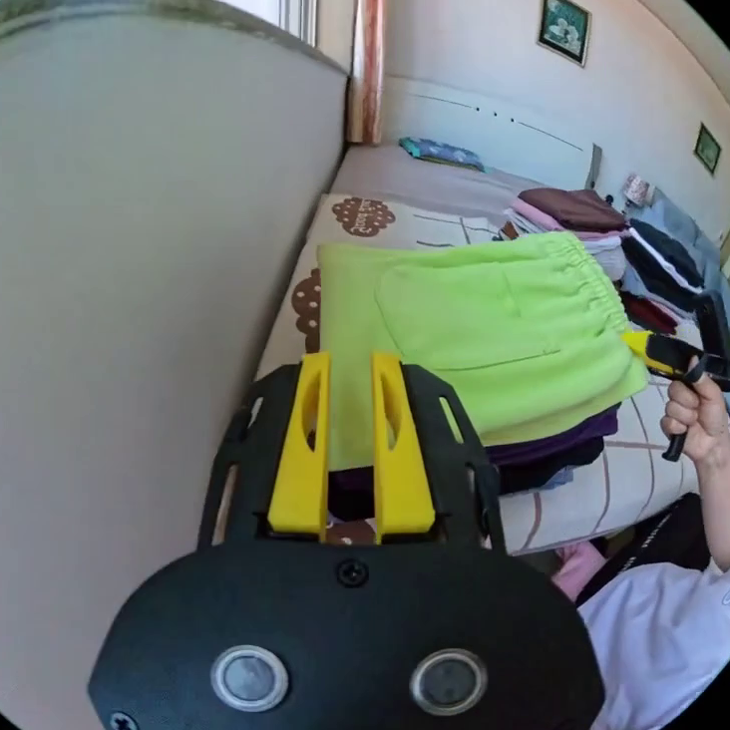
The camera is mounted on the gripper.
estimated depth of point (486,182) (feet): 5.7
depth reading for point (397,149) (feet): 6.4
camera range to point (536,164) (feet): 6.7
distance from camera to point (414,230) (feet): 3.5
spatial distance point (536,164) to point (397,149) (feet): 4.7
distance from camera to point (422,147) (feet): 6.1
